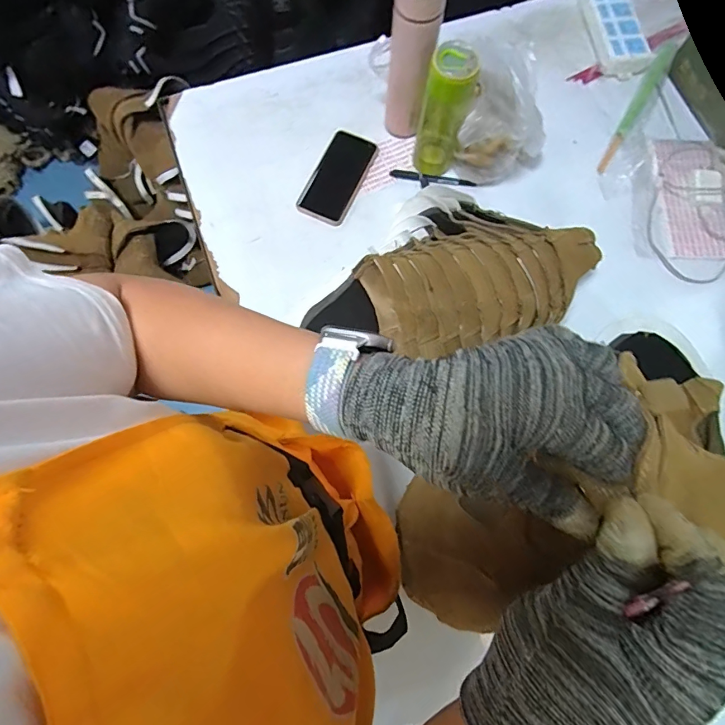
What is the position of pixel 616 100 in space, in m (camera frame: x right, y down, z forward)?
(0.466, -0.479, 0.807)

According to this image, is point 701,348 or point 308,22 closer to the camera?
point 701,348

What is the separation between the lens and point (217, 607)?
20.3 centimetres

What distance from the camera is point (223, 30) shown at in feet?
4.054

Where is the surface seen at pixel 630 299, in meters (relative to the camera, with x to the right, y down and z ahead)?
(0.423, -0.099, 0.696)

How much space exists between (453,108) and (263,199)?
0.323 metres

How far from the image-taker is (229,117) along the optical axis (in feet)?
2.538

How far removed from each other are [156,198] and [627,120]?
137.3 cm

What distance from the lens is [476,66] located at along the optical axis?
56.7cm

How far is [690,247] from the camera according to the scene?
72.2 centimetres

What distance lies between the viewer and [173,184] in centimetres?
131.6

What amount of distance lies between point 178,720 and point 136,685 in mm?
25

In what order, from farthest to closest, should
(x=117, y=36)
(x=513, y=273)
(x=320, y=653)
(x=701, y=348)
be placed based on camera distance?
(x=117, y=36)
(x=701, y=348)
(x=513, y=273)
(x=320, y=653)

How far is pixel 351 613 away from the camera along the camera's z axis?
1.048 ft

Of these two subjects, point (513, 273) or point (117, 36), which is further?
point (117, 36)

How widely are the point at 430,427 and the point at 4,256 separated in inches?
10.13

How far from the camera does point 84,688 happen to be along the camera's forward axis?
147mm

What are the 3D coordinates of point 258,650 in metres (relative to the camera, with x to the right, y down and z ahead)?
(-0.051, 0.142, 0.217)

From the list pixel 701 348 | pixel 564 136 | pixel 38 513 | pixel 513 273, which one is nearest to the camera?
pixel 38 513

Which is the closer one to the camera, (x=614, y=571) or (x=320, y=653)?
(x=614, y=571)

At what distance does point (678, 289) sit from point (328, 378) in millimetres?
716

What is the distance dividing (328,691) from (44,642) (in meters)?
0.167

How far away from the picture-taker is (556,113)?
0.785m
